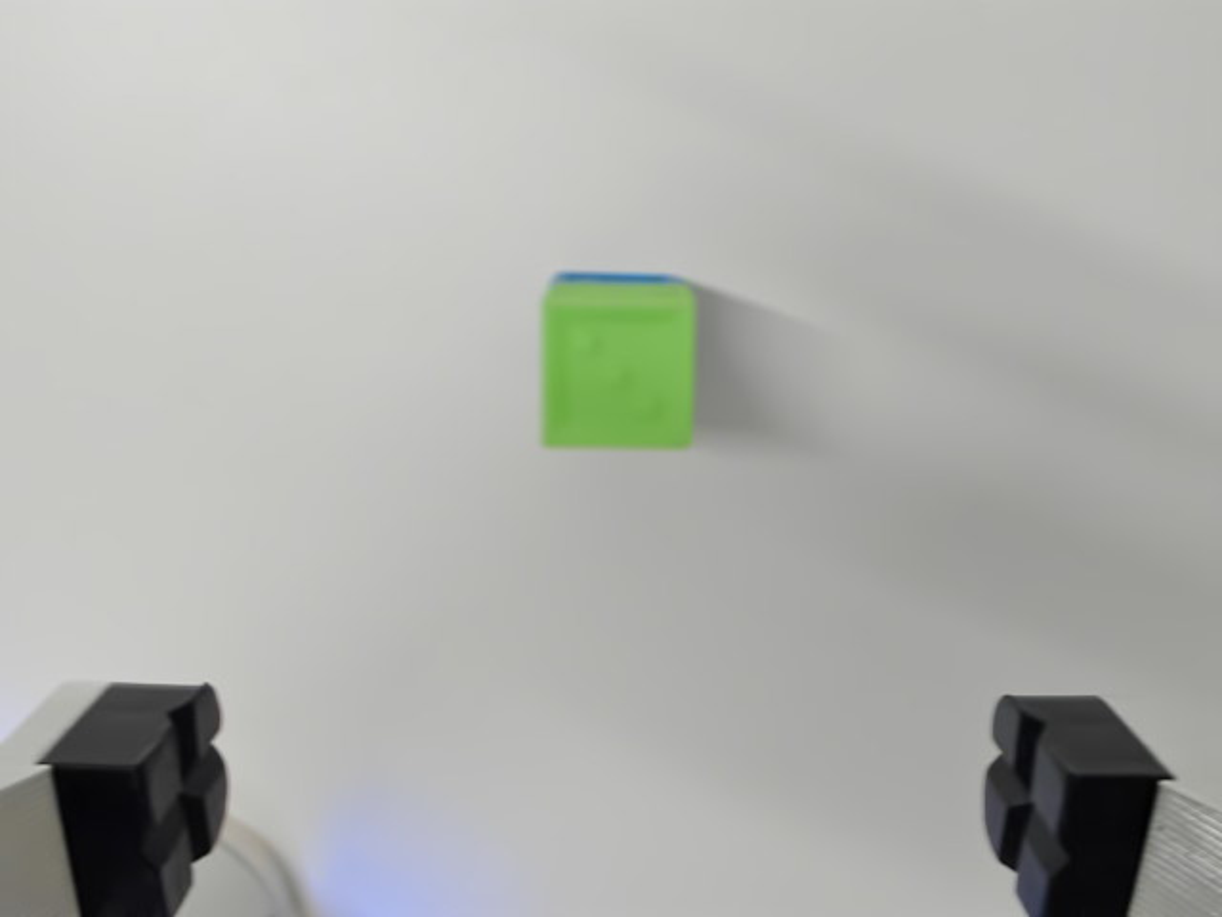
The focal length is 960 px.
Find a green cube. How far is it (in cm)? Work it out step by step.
Position in the image: (617, 329)
Edges: (545, 360), (694, 360)
Size in pixels = 694 - 545 = 149 px
Physical size ≈ 5.2 cm
Distance from the camera = focal length · physical size / size in pixels = 960 · 5.2 / 149 = 33.5 cm
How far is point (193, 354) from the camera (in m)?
0.439
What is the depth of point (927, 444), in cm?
45.2
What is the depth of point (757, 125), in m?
0.414
